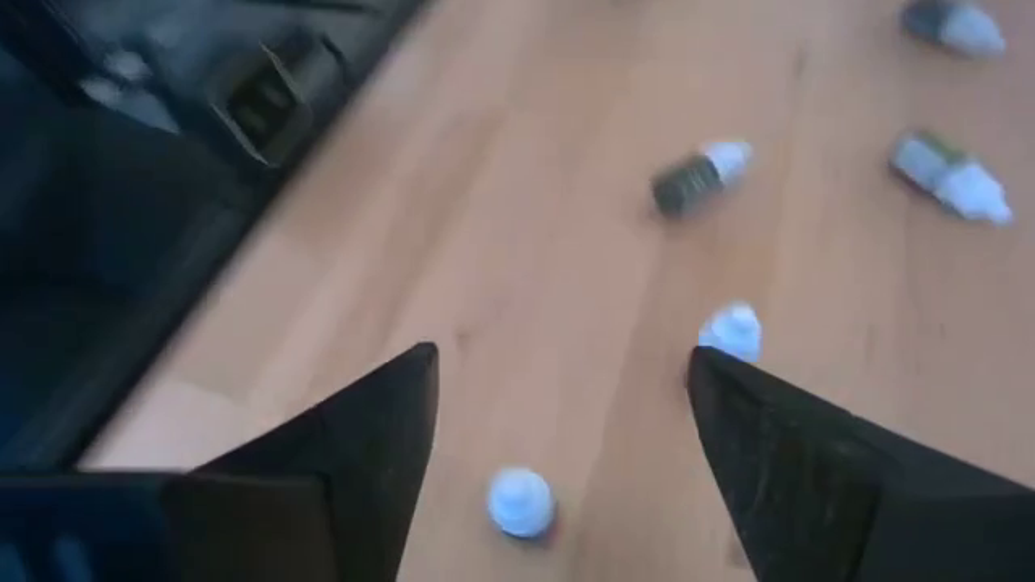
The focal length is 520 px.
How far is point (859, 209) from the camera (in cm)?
22.1
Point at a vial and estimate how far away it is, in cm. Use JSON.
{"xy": [972, 33], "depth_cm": 25.2}
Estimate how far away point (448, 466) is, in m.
0.19
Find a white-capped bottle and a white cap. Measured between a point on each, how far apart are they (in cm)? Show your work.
White-capped bottle: pixel (935, 167), depth ≈ 21.1 cm
White cap: pixel (519, 490), depth ≈ 14.2 cm
Difference in the image plane ≈ 20.0 cm
Depth difference = 21.1 − 14.2 = 6.9 cm
Distance = √(difference in the image plane² + depth difference²) = √(20.0² + 6.9²) = 21.2 cm
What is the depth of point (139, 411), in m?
0.21
